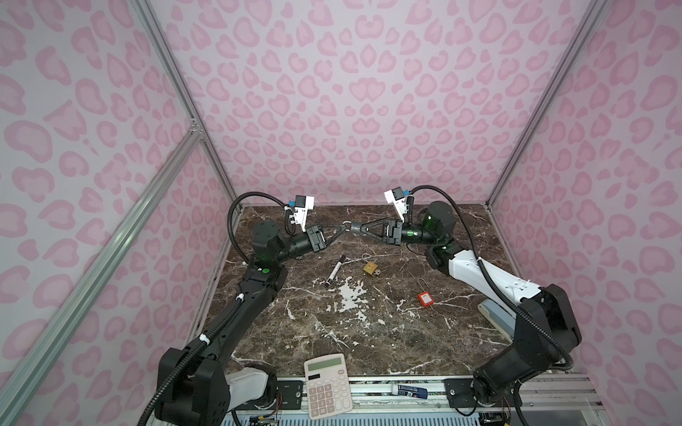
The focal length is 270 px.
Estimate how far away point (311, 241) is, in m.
0.62
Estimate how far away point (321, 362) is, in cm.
77.1
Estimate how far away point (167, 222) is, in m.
0.82
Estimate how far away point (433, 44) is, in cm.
79.8
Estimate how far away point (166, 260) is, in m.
0.82
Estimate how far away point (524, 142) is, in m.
1.00
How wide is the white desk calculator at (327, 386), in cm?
11.8
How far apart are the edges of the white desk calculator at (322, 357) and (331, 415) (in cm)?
14.3
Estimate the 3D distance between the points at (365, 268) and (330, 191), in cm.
40.4
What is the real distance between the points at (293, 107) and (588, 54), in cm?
90.1
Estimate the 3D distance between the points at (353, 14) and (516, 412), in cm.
108.2
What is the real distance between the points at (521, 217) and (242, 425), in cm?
118.6
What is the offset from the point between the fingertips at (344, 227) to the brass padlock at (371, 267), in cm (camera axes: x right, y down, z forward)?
9.2, 15.2, 31.2
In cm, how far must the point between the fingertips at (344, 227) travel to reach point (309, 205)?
10.8
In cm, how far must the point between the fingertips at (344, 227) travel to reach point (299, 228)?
11.7
